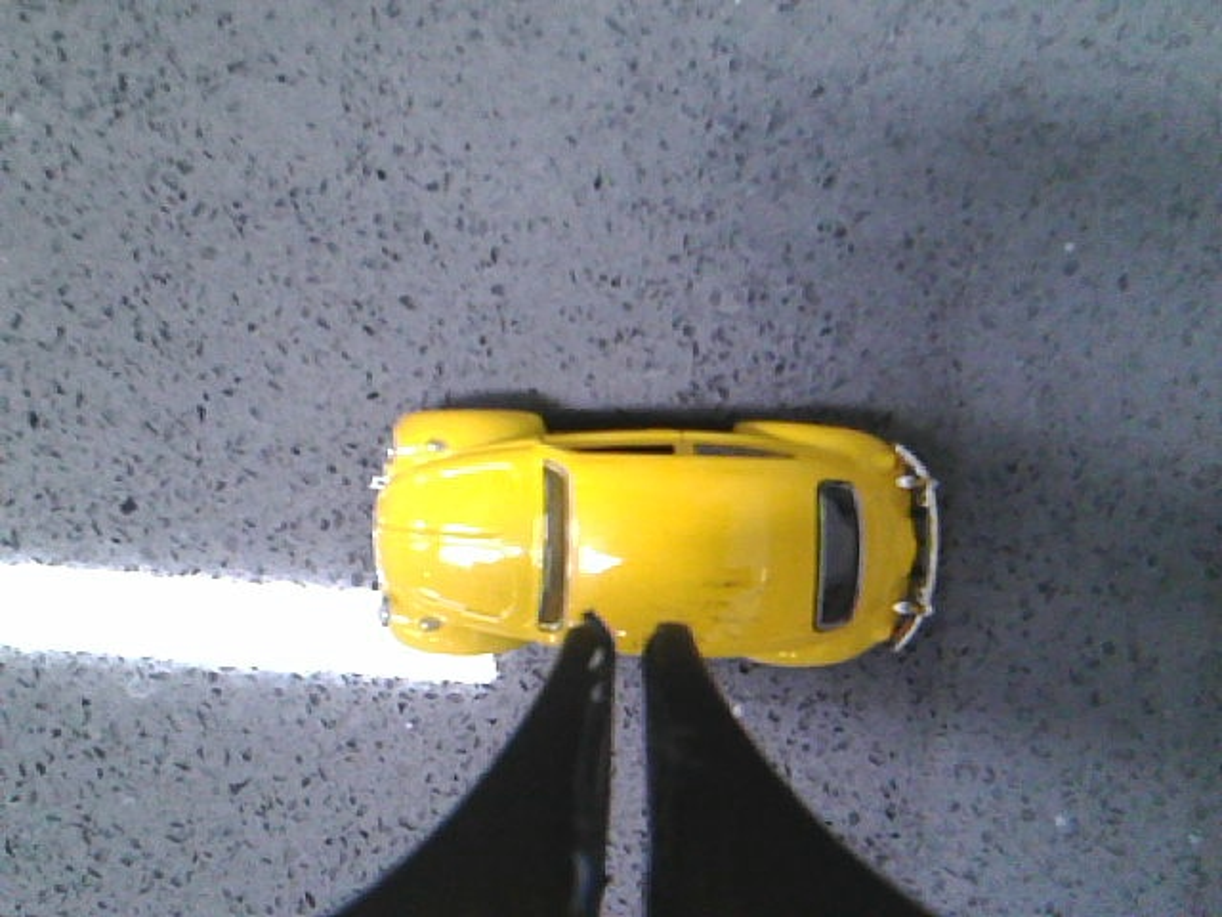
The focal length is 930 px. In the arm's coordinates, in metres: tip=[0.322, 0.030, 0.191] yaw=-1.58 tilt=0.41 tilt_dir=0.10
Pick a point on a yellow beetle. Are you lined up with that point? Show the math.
Yellow beetle: pixel (650, 553)
Spot straight below the gripper: (638, 606)
Error right in the image ≈ 0.003 m
Error up in the image ≈ 0.014 m
Image right, in the arm's axes = (cos(yaw), sin(yaw)) = (cos(-1.58), sin(-1.58)) = (-0.009, -1.000)
Image up, in the arm's axes = (-sin(yaw), cos(yaw)) = (1.000, -0.009)
Move = error right × image right + error up × image up = 0.003 × (-0.009, -1.000) + 0.014 × (1.000, -0.009) = (0.014, -0.003) m
New position = tip + move = (0.322, 0.030) + (0.014, -0.003) = (0.336, 0.027) m
Length of the move = √(0.014² + (-0.003)²) = 0.014 m
Lined up (within 0.02 m)? 0.014 < 0.02, so yes
